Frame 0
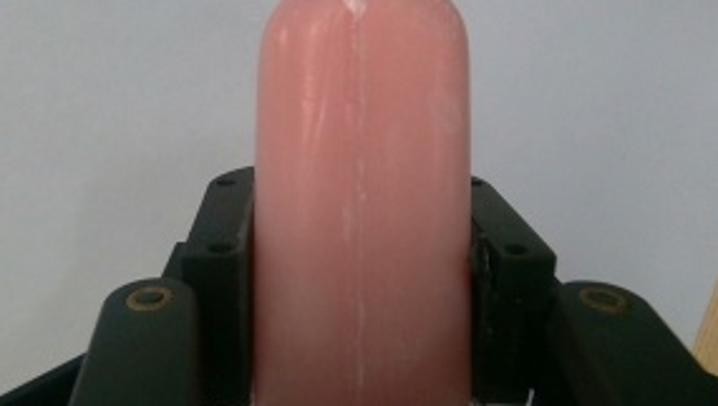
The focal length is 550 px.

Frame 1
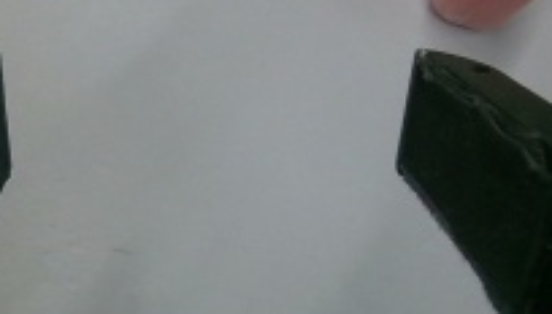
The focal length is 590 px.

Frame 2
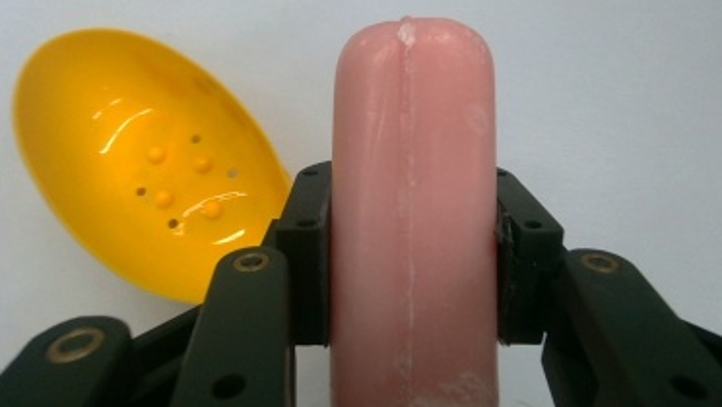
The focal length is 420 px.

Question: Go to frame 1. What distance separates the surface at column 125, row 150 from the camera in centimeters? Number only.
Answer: 19.5

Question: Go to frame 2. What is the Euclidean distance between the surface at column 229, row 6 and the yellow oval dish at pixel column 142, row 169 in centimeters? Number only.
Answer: 11.1

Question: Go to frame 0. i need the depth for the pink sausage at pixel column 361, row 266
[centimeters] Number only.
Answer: 6.8

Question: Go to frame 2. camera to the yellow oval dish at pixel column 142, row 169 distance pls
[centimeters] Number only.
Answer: 18.1

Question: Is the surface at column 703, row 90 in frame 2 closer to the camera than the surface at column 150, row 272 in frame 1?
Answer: No.

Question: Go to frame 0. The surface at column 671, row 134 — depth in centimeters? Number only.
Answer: 16.3

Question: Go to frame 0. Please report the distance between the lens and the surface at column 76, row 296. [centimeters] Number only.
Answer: 13.6

